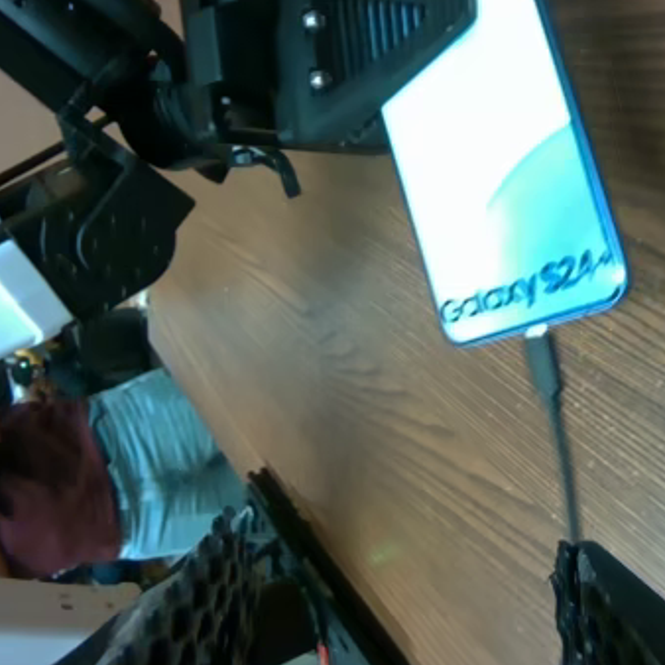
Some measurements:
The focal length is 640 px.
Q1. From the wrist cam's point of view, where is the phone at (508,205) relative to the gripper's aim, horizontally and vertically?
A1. Go 28 millimetres to the right and 24 millimetres up.

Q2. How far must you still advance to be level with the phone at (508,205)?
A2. Around 133 millimetres forward.

